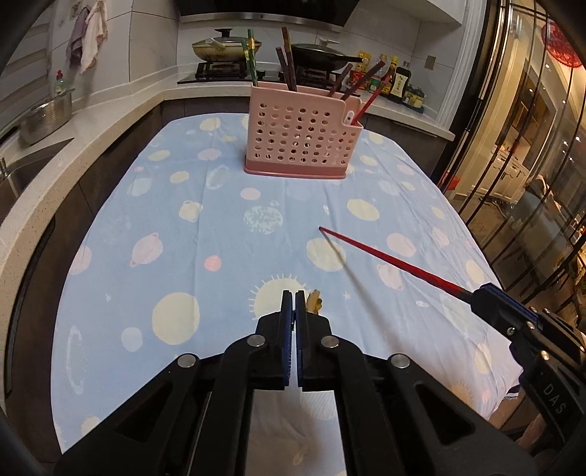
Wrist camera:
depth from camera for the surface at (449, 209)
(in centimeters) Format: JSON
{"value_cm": 41.2}
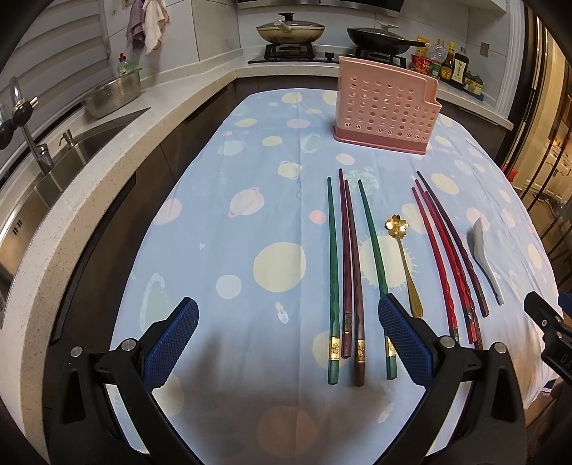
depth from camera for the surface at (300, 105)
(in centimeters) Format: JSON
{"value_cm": 45.5}
